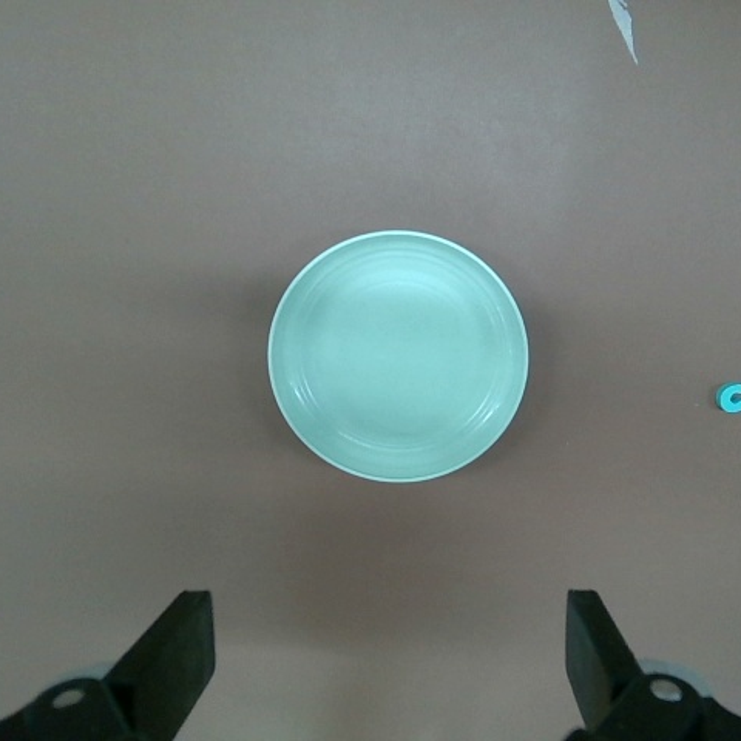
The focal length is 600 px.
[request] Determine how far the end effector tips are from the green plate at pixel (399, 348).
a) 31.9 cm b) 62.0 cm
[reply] a
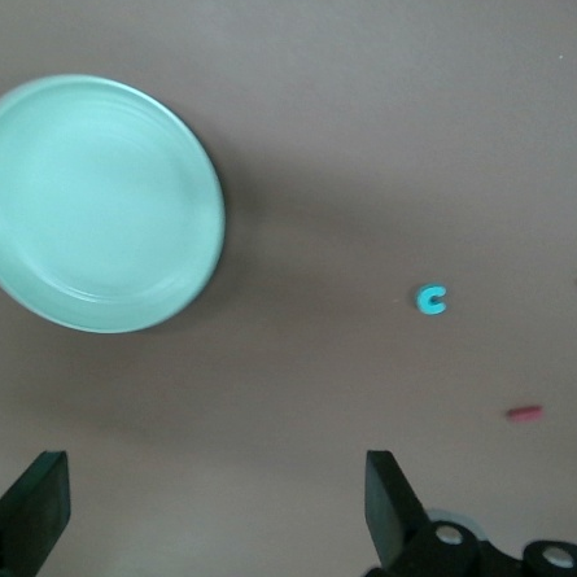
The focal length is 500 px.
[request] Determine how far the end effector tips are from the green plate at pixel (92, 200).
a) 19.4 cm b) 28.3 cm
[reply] b
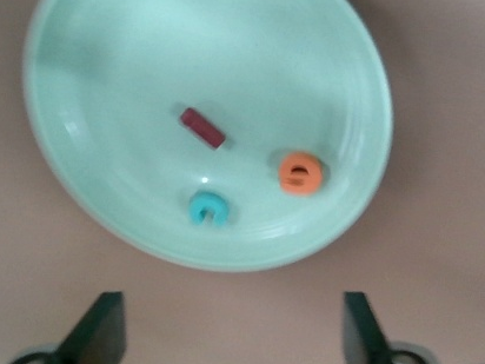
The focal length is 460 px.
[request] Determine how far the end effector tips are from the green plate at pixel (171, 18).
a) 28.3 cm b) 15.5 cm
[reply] b
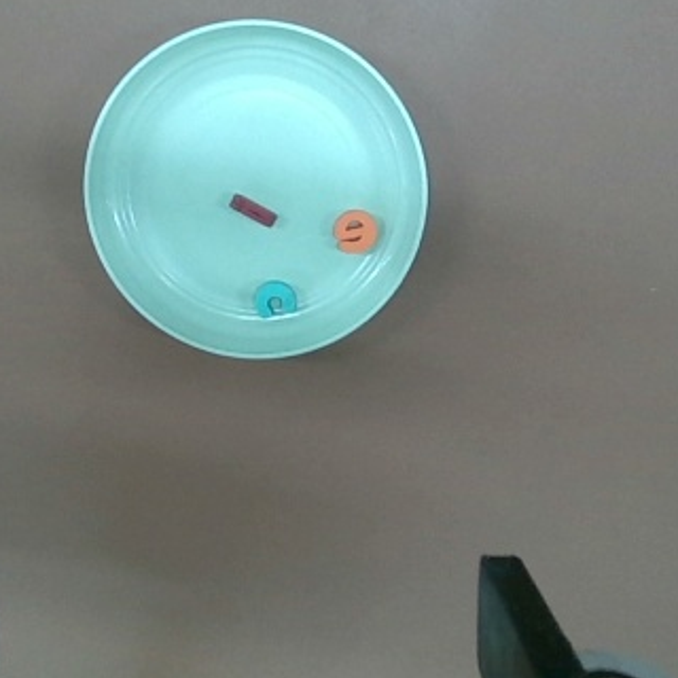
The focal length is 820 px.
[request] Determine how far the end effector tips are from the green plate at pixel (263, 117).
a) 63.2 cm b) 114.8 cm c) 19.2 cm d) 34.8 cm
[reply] d
